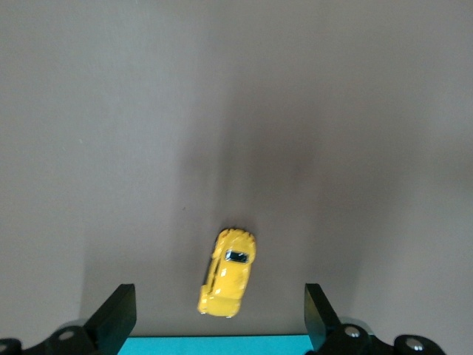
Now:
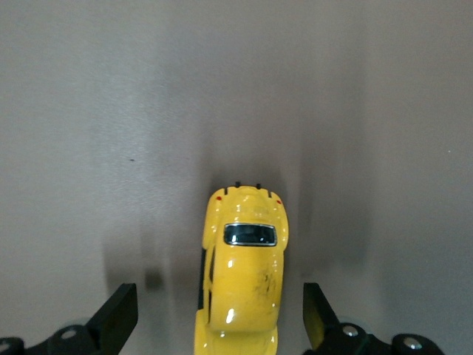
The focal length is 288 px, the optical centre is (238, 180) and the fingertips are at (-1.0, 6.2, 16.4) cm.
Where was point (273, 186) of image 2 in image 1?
[252, 230]
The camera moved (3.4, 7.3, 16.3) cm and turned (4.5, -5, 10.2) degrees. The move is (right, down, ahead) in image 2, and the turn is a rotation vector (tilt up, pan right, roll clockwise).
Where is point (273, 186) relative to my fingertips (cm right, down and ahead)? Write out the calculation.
In image 1: (252, 230)
Lens distortion: small
Without the rotation = (252, 230) rotated by (-4.5, 5, -10.2) degrees = (289, 249)
Parallax in y = 249 - 186 = 63 px
Pixels from centre = 249 - 180 = 69 px
Depth = (focal length × move down - pixels from centre × move ahead) / parallax = (288 × 7.3 - 69 × 16.3) / 63 = (2102.4 - 1124.7) / 63 = 977.7 / 63 = 15.5 cm
Right of the camera = (x - centre x) × depth / focal length = (273 - 238) × 15.5 / 288 = 1.9 cm
Down from the camera = (y - centre y) × depth / focal length = (186 - 180) × 15.5 / 288 = 0.3 cm
From the fingertips = (right, down, depth) - fingertips = (1.9, 0.3, 15.5) - (-1.0, 6.2, 16.4) = (2.9, -5.9, -0.9) cm
Between the fingers? no
